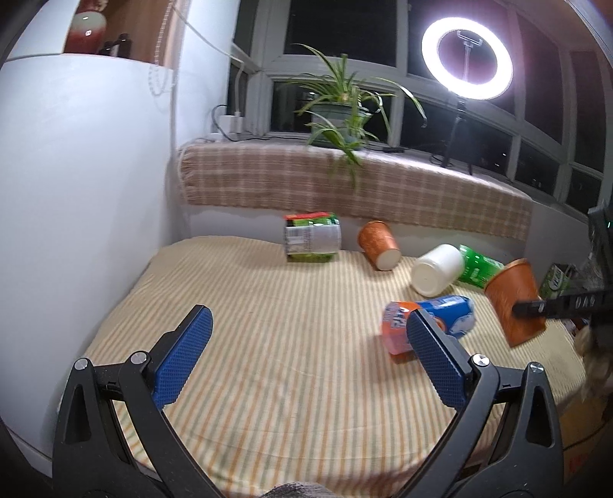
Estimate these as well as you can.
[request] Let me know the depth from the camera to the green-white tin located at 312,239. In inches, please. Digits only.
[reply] 16.3
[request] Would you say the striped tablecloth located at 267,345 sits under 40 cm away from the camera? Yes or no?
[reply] Yes.
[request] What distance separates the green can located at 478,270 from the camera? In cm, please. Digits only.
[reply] 37.9
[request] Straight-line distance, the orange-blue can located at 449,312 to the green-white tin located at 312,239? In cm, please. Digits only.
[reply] 25.4
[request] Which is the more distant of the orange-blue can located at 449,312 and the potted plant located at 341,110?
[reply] potted plant
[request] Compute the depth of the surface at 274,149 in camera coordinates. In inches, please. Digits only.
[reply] 17.9
